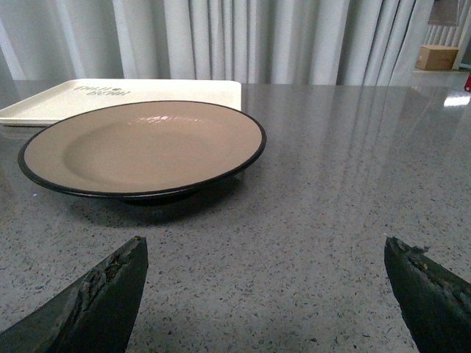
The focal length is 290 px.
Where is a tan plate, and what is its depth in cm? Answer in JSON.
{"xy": [143, 150], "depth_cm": 31.9}
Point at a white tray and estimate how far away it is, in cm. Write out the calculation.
Location: (74, 97)
Opposite edges: (7, 106), (241, 88)
Span in pixels = √((241 - 7)² + (106 - 88)²) = 235 px
True span ≈ 41.7 cm
Depth = focal length × true span / span in pixels = 290 × 41.7 / 235 = 51.5 cm
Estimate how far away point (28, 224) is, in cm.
23.9
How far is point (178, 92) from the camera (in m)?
0.610
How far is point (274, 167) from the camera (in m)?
0.334
